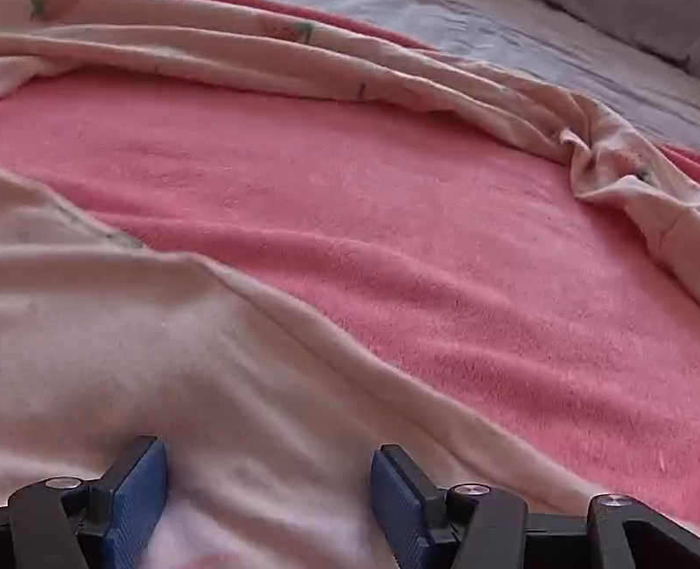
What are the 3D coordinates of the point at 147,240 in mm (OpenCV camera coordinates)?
(-67, -15, 210)

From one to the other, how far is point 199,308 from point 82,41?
0.200m

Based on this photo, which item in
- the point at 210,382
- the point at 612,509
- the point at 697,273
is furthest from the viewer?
the point at 697,273

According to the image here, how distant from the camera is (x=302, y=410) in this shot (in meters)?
0.166

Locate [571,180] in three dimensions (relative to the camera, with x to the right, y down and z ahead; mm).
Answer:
(129, -60, 362)

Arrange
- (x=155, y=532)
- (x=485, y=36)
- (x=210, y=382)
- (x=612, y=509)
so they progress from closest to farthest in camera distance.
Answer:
(x=612, y=509), (x=155, y=532), (x=210, y=382), (x=485, y=36)

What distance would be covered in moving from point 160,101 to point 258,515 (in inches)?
9.05

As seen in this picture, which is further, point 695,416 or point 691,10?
point 691,10

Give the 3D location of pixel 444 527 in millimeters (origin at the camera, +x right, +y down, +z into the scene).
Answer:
(16, 39, 101)

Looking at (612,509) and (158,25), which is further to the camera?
(158,25)

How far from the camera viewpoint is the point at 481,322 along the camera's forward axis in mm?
228

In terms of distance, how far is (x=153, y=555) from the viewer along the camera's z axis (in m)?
0.132

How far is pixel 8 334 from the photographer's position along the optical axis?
15.6cm

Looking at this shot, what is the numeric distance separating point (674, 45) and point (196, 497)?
34.33 inches

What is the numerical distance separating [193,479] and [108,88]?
0.230 metres

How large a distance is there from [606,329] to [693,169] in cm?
28.4

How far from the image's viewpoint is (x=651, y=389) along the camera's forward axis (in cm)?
22.6

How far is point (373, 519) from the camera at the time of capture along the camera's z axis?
0.473ft

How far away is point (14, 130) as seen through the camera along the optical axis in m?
0.252

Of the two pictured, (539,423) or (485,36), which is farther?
(485,36)

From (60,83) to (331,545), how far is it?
26.7cm

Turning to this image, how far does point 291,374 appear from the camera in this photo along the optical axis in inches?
6.81

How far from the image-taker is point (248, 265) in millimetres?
216
